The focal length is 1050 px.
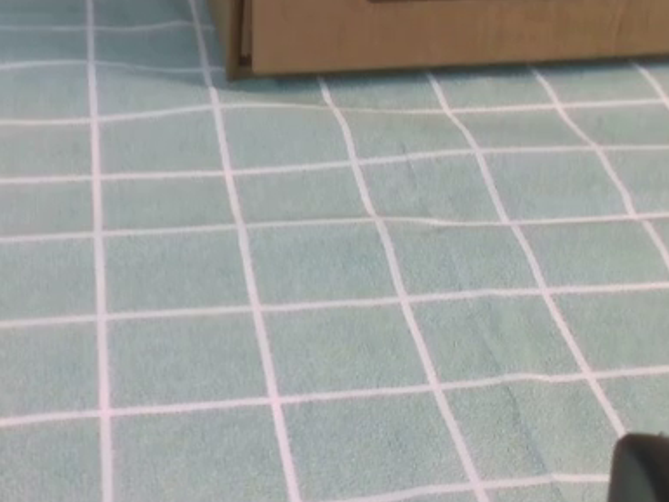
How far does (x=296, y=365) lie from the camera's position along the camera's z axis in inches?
12.08

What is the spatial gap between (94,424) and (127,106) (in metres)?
0.167

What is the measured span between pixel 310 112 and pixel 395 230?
0.081 meters

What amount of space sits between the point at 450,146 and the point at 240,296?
0.120 m

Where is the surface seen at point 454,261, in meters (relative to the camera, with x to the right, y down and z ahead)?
(0.040, 0.004, 0.352)

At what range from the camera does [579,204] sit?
38.6 cm

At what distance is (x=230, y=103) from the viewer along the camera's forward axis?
1.378 ft

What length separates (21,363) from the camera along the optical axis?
0.298 metres

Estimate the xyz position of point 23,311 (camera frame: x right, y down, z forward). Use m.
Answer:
(-0.094, 0.018, 0.315)

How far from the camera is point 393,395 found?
0.989 feet

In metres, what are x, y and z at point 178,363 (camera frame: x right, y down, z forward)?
(-0.045, 0.033, 0.303)

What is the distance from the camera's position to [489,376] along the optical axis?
31.1 cm

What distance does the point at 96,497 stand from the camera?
263 mm

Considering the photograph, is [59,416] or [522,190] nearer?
[59,416]

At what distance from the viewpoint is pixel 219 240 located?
350 mm

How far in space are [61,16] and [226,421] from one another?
0.253 meters

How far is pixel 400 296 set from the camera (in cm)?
33.6

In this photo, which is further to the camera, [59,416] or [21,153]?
[21,153]

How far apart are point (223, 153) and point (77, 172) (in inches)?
2.13

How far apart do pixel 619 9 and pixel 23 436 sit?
306 mm
